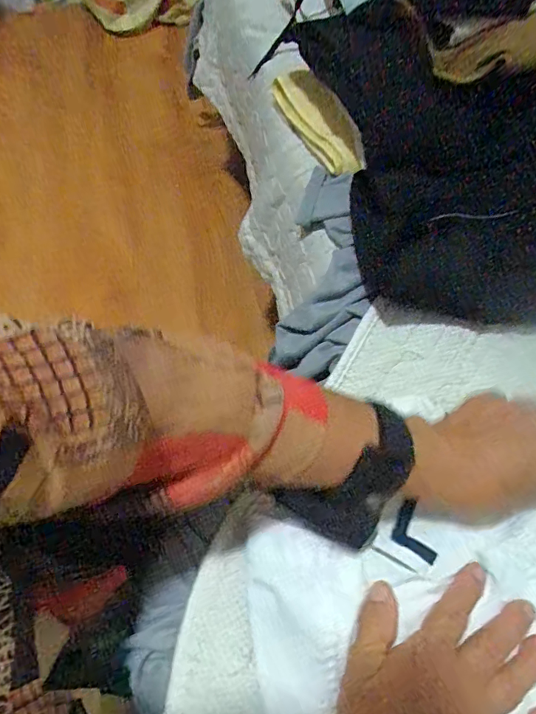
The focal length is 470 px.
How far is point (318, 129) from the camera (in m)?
0.525
